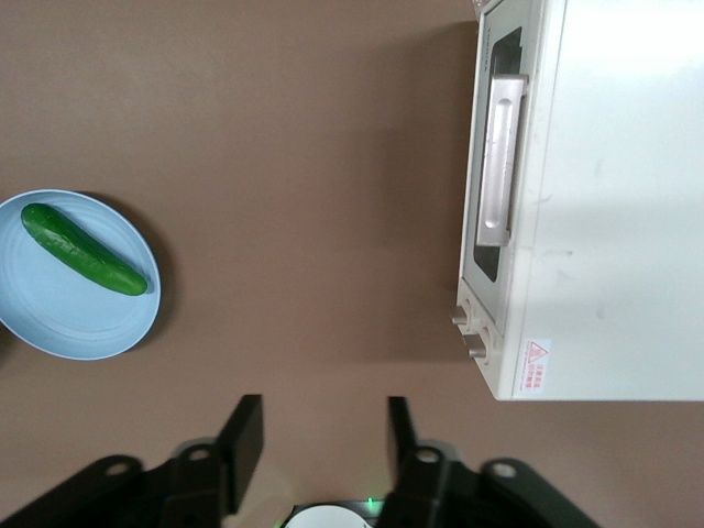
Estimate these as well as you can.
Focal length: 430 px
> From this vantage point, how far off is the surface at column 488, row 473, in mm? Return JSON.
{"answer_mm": 100}
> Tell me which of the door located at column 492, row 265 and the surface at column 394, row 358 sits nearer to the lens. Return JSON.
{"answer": "door located at column 492, row 265"}
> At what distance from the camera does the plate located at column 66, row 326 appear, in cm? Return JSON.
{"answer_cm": 57.0}
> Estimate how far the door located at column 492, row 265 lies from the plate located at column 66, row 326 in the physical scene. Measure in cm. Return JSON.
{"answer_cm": 55.6}
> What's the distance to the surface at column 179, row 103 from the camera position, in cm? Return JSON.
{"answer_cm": 49.4}
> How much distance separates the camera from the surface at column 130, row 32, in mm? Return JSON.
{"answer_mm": 470}
